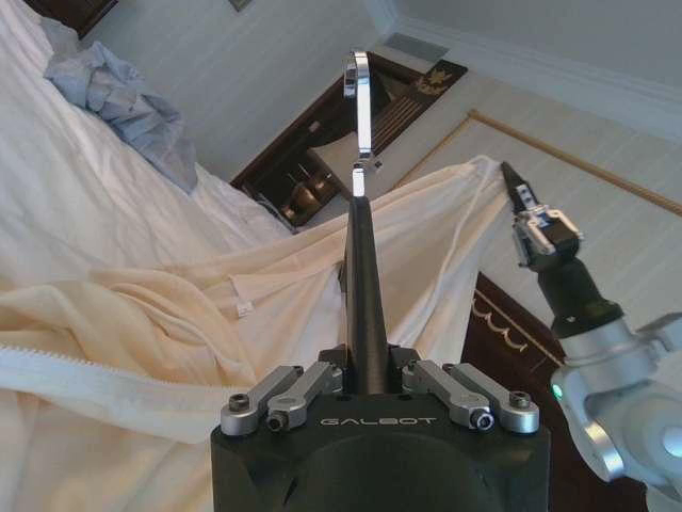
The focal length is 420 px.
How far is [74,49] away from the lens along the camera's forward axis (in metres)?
1.088

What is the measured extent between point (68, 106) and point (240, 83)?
2972 mm

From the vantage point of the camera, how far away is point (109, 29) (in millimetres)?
2850

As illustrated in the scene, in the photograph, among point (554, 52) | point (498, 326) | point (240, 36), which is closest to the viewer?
point (498, 326)

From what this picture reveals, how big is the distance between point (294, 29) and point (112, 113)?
2987 mm

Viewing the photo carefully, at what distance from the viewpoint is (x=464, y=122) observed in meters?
2.771

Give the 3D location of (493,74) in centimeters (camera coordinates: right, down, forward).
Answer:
(101.7, -127.4, 283.8)

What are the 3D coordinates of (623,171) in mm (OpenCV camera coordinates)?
(1381, -447, 2059)

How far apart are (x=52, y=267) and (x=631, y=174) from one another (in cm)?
238.6

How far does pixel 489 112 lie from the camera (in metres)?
2.703

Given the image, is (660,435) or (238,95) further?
(238,95)

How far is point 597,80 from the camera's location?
7.779ft

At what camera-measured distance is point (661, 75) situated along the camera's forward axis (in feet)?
6.891

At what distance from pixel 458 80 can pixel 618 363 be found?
3010mm

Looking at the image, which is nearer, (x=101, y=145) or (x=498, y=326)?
(x=101, y=145)

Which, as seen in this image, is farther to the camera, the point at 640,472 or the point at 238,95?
the point at 238,95

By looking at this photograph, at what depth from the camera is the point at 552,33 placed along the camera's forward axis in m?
2.457

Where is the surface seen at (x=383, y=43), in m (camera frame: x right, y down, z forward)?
(0.350, -1.962, 3.755)

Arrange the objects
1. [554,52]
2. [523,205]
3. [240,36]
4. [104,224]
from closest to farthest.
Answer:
[523,205] < [104,224] < [554,52] < [240,36]

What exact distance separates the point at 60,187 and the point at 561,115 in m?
2.605

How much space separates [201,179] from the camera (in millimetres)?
1502

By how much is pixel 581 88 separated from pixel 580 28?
1.030 ft

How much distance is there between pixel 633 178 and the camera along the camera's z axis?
2.016 metres
